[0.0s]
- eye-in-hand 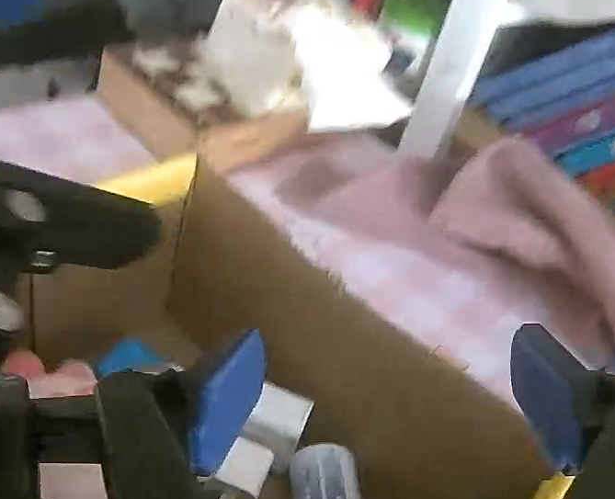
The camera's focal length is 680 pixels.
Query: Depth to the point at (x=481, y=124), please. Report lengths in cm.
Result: 62.6 centimeters.
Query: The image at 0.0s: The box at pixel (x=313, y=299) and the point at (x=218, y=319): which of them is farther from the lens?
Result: The point at (x=218, y=319).
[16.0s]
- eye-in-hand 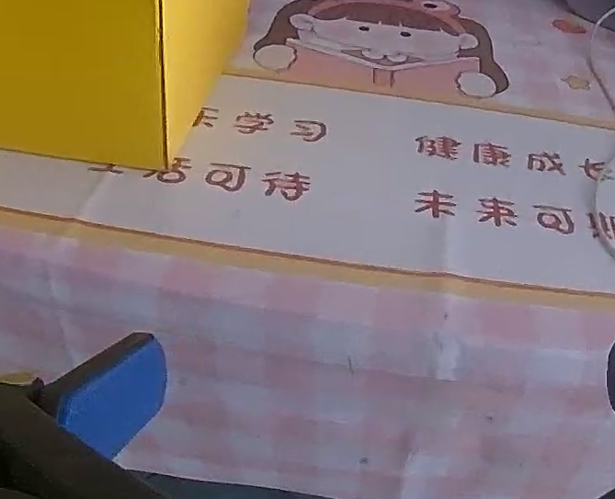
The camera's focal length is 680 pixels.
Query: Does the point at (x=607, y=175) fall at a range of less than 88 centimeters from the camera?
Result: Yes.
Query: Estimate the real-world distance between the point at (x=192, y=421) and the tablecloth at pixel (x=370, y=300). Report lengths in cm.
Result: 13.9 centimeters.
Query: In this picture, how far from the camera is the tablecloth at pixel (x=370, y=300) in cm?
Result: 32.9 centimeters.
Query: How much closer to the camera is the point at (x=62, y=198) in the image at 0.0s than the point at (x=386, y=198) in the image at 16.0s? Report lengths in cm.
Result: 26.6 centimeters.
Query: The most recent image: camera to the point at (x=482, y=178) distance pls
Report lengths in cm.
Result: 41.0 centimeters.
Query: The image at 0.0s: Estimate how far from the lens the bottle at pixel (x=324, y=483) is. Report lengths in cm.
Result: 30.5 centimeters.
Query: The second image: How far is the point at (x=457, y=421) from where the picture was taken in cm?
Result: 34.7 centimeters.
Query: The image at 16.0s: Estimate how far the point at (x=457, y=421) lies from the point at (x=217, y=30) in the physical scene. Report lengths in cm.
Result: 29.5 centimeters.
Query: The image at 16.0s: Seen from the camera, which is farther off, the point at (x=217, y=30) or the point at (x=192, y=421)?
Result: The point at (x=217, y=30).
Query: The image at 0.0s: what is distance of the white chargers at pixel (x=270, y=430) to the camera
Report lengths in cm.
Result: 31.6 centimeters.
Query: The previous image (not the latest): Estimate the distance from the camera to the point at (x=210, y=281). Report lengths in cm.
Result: 35.6 centimeters.
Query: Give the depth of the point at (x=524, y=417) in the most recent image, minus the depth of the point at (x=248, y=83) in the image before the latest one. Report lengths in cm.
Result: -16.6 centimeters.
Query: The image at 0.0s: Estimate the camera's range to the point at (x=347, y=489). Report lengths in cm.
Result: 30.6 centimeters.
